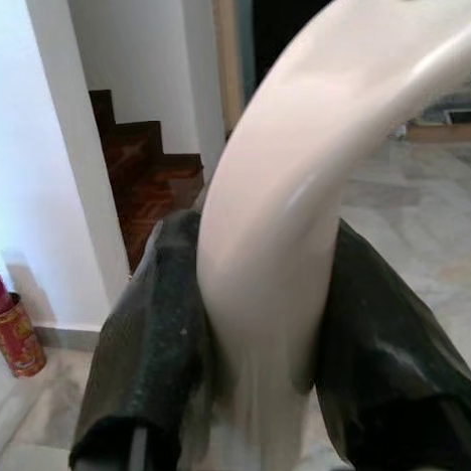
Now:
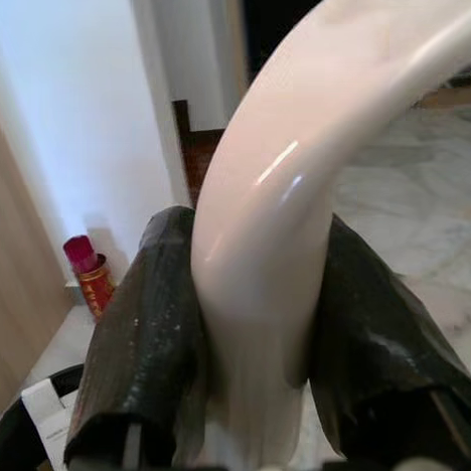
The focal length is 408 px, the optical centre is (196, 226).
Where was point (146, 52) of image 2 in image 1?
[53, 84]
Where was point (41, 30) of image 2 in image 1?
out of view
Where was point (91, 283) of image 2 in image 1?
[0, 327]
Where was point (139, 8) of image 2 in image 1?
[43, 35]
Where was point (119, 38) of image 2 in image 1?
[23, 66]
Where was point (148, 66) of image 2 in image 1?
[56, 99]
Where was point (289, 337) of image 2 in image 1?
on the gripper
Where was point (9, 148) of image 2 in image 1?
out of view
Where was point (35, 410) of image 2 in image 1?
out of view
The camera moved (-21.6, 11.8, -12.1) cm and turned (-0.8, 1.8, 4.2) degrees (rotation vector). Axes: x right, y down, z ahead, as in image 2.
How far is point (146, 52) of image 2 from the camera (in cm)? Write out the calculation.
Match in image 1: (53, 84)
Lens distortion: small
Without the rotation = (53, 84) rotated by (0.8, -1.8, -4.2) degrees = (27, 87)
Shift in x = 27 - 146 = -119 px
Pixels from centre = 27 - 196 = -169 px
Depth = (focal length · move right - pixels from centre · move ahead) / shift = (408 · (-21.6) - (-169) · (-12.1)) / (-119) = (-8812.8 - 2044.9) / (-119) = -10857.7 / (-119) = 91.2 cm
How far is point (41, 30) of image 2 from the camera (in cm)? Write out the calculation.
Match in image 1: out of view, so can't triangulate
Depth ≈ 92.0 cm
